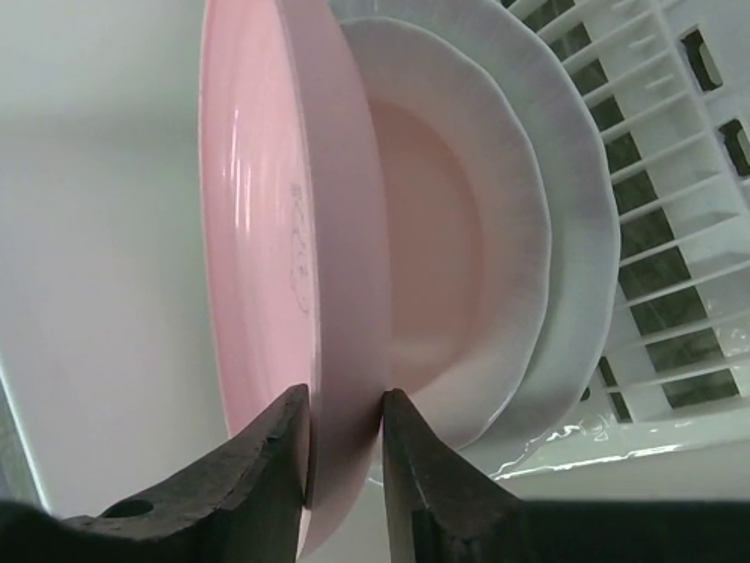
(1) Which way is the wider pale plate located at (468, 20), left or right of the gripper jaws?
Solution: Right.
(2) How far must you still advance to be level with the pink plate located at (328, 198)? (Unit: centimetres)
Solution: Around 1.5 cm.
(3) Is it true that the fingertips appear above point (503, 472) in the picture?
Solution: Yes.
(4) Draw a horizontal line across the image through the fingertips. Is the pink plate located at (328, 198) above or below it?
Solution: Above.
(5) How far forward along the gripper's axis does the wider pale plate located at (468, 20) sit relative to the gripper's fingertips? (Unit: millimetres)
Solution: Around 123 mm.
